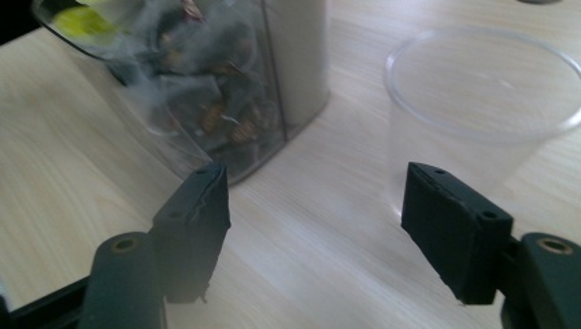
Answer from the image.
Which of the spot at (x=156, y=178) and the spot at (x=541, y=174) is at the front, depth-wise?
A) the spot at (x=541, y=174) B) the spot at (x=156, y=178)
A
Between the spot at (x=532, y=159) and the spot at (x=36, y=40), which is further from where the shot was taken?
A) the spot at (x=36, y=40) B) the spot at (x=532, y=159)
A
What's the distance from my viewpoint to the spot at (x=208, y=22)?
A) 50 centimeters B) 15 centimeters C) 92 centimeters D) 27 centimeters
B
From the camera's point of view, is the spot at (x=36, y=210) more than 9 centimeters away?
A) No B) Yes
B
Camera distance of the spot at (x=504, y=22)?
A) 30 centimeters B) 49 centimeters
A
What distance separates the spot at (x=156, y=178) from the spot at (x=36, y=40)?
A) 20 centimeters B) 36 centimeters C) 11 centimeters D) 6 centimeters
B
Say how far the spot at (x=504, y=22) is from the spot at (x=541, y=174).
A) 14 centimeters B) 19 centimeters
B
